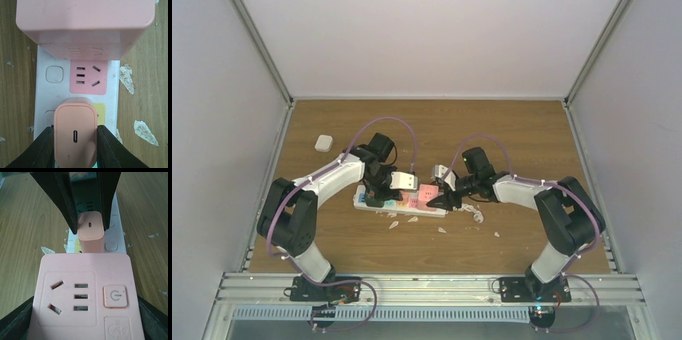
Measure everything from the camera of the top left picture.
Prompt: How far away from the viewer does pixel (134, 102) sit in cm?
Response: 15.7 centimeters

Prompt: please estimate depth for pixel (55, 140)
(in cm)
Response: 8.5 centimeters

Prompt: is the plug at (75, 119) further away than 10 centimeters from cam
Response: No

